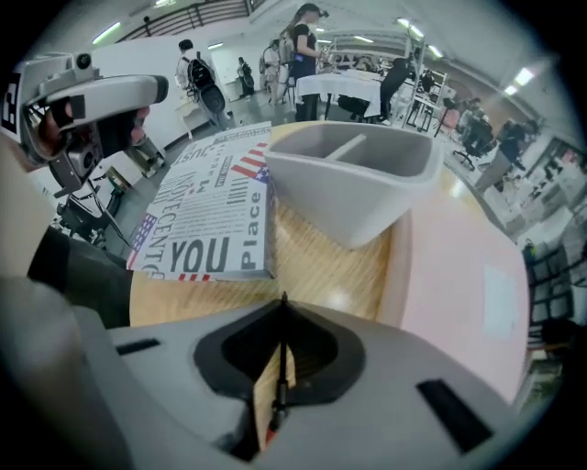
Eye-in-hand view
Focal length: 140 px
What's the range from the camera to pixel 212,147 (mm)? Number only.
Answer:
183
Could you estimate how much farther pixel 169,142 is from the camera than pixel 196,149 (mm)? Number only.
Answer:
2048
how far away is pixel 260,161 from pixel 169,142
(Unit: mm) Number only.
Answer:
3922
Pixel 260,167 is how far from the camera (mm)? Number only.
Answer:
142
